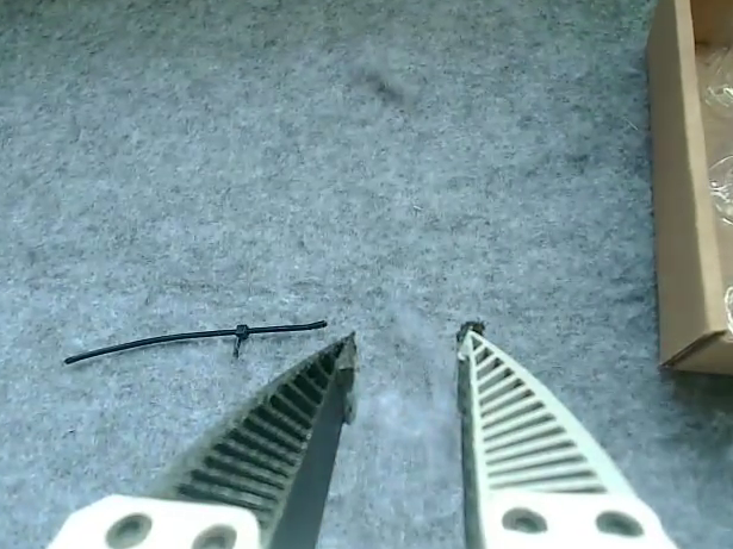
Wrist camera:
[INFO] depth at pixel 384,5: 27.6 centimetres
[INFO] pixel 60,116-pixel 448,125 closer to camera: pixel 448,125
[INFO] pixel 629,374 distance from lens: 18.7 centimetres
[INFO] camera proximity pixel 199,13 vs pixel 430,357: pixel 430,357
[INFO] pixel 341,35 camera range: 27.3 centimetres
[INFO] distance pixel 384,5 to pixel 629,374: 21.1 centimetres
